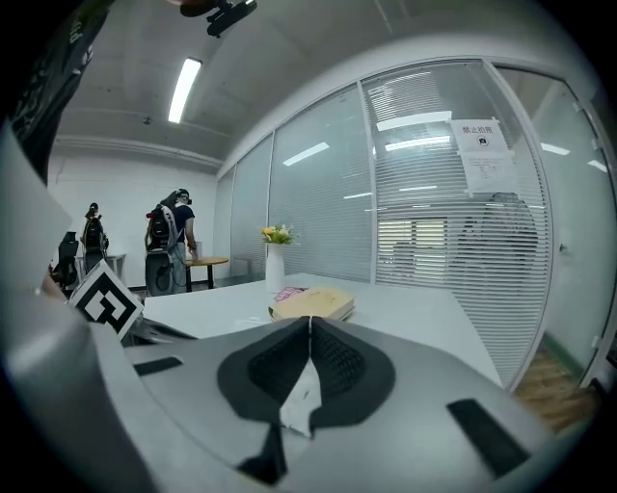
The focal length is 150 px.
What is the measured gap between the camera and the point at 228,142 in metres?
2.692

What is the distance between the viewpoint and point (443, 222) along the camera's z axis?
594mm

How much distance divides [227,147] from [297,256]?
10.860ft

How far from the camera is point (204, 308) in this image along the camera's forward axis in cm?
43.3

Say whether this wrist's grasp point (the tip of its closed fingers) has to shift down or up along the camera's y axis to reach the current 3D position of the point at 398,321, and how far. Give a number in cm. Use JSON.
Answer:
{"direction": "down", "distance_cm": 17.6}

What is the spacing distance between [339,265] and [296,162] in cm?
103.8

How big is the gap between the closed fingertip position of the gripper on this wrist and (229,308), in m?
0.484

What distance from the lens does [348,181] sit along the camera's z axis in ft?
3.090

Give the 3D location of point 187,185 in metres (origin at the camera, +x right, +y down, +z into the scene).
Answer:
(-2.797, -1.397, 2.565)

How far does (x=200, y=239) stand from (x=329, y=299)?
3.485 m

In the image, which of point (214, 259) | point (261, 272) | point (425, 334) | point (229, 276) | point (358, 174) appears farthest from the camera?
point (229, 276)

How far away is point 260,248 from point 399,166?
1520 millimetres

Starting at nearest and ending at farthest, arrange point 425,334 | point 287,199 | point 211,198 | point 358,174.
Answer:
point 425,334 → point 358,174 → point 287,199 → point 211,198

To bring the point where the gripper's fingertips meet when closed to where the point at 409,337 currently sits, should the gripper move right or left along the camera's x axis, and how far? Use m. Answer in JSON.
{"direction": "right", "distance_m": 0.256}

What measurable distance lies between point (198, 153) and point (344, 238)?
11.590 feet

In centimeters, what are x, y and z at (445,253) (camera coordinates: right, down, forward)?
(69.2, 3.5, 59.1)

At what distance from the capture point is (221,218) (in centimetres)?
259.4

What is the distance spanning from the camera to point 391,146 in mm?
739

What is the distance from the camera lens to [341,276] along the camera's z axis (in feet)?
3.209

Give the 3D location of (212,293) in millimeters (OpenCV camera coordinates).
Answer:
(-462, 218, 591)

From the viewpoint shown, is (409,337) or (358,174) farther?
(358,174)

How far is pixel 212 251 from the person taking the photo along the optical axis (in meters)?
2.976

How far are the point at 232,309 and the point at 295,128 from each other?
1.725m

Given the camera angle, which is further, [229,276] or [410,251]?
[229,276]

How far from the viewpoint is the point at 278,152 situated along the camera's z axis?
4.826 feet

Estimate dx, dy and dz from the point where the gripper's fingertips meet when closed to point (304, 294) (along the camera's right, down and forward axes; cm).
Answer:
(-1.6, 10.3, 35.8)

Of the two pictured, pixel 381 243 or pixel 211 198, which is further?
pixel 211 198
